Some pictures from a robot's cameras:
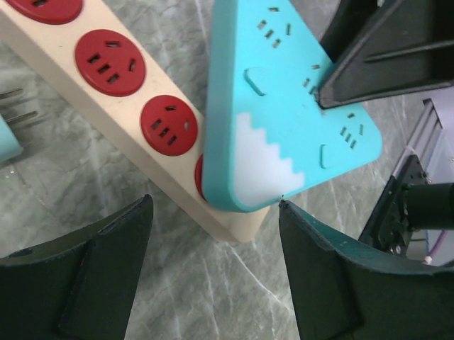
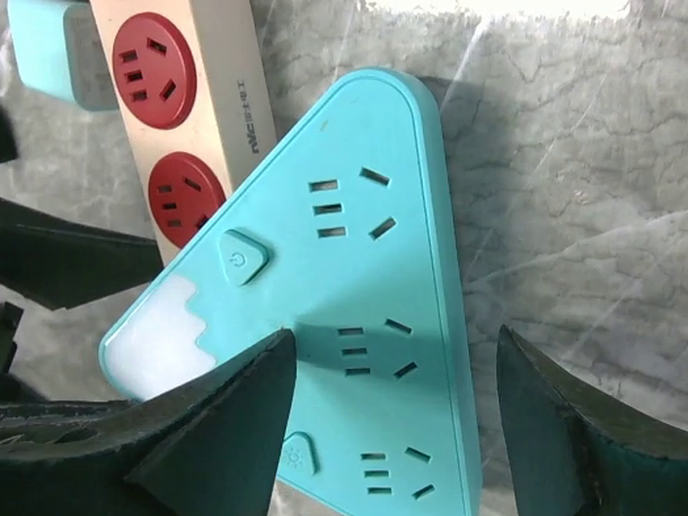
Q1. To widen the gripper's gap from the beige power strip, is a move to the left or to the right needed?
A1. Right.

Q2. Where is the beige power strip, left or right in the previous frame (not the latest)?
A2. Left.

